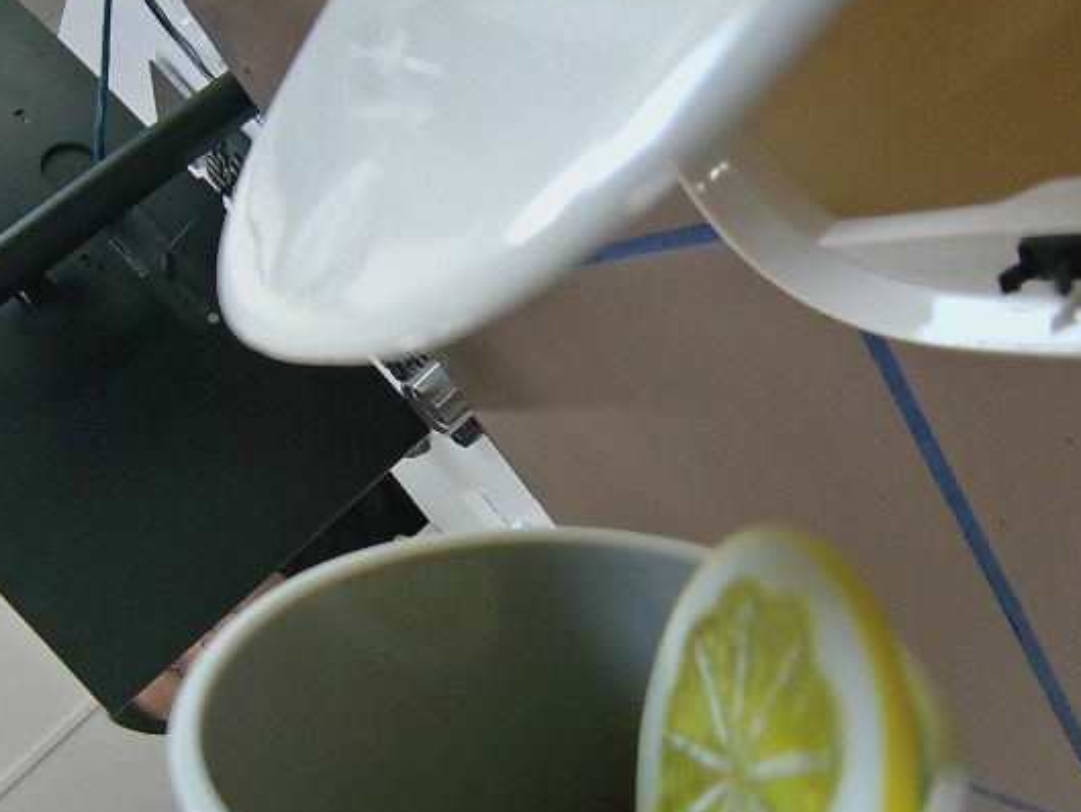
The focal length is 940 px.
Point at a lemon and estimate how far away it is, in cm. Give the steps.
Location: (779, 772)
Endpoints: (641, 733), (921, 745)
Size in pixels = sqrt((921 - 641)**2 + (745 - 733)**2) = 280 px
Actual size ~ 3.7 cm
Depth = focal length * actual size / size in pixels = 940 * 3.7 / 280 = 12.4 cm
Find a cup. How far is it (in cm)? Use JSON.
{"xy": [401, 741], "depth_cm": 14.4}
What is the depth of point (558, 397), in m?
0.629
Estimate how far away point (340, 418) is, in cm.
74.9
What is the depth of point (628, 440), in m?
0.599
